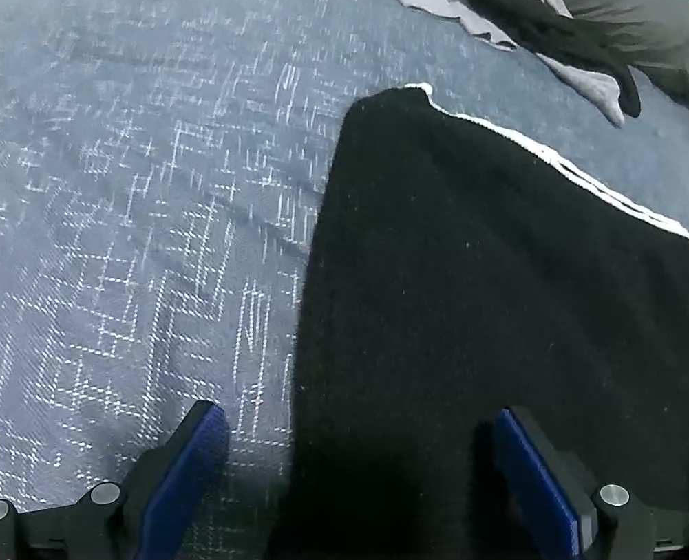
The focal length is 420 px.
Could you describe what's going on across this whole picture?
A gripper with two blue-padded fingers is held over a piece of black cloth with white edging. The cloth lies on a blue-grey fabric surface patterned with broken white lines. More black and grey fabric is bunched up near the top right corner.
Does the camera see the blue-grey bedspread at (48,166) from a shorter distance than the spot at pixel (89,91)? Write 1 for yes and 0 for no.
1
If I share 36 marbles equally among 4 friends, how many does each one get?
Each friend gets 9 marbles.
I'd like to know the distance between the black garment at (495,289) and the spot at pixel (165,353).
5.0 inches
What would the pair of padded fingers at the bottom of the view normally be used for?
Gripping and picking things up
